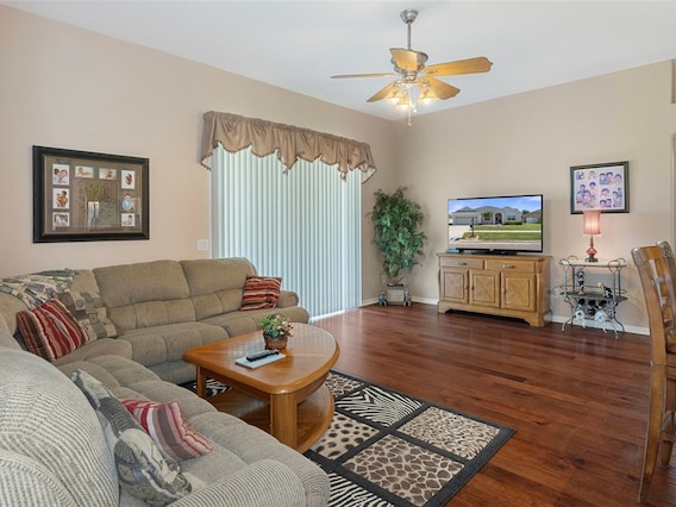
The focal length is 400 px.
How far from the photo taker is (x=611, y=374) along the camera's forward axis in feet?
11.4

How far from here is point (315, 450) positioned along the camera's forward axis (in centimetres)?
224

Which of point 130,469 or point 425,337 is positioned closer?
point 130,469

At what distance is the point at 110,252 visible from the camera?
3.74 m

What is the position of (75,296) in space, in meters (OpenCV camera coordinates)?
(-1.97, 0.33, 2.92)

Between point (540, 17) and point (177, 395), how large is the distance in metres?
4.07

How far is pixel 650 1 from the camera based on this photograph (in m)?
3.32

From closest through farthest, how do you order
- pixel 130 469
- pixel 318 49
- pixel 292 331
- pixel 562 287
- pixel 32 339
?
pixel 130 469 < pixel 32 339 < pixel 292 331 < pixel 318 49 < pixel 562 287

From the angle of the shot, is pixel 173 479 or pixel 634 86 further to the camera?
pixel 634 86

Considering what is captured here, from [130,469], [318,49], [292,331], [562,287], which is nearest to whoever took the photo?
[130,469]

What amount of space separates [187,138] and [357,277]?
130 inches

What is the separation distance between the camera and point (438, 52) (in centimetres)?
418

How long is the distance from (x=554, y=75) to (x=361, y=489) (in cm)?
515

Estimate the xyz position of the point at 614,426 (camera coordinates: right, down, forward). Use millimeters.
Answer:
(1734, 1088, 2558)

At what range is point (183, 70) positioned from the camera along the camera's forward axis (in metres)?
4.14

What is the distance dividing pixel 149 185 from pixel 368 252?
11.7ft

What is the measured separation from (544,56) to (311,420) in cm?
439

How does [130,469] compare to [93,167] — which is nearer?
[130,469]

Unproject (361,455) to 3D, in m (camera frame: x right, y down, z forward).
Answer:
(0.13, 1.12, 2.21)

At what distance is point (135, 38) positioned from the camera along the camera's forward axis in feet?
12.2

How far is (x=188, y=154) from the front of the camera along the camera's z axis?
4233mm

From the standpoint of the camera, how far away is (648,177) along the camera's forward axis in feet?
15.4

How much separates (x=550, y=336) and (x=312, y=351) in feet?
11.0
